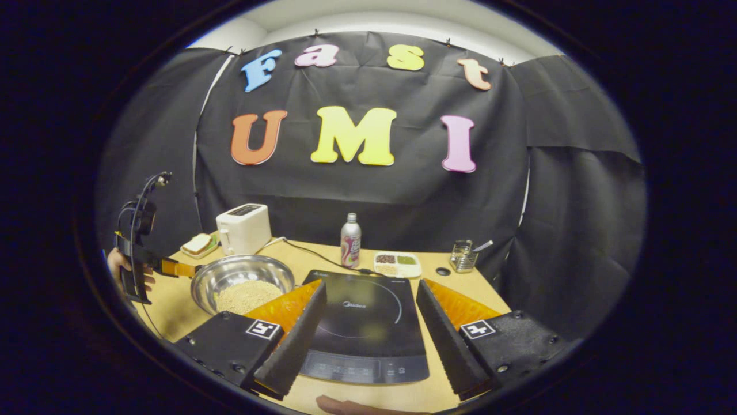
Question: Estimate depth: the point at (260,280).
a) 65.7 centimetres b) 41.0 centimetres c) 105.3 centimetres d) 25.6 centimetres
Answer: b) 41.0 centimetres

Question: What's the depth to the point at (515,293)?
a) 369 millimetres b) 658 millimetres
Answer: b) 658 millimetres

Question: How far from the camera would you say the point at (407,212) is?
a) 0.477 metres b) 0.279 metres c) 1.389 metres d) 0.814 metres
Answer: d) 0.814 metres

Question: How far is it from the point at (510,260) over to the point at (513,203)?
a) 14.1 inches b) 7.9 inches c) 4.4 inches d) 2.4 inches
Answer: a) 14.1 inches

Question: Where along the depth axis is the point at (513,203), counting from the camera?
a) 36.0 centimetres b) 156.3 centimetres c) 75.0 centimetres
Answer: c) 75.0 centimetres

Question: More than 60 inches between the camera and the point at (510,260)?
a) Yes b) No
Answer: b) No

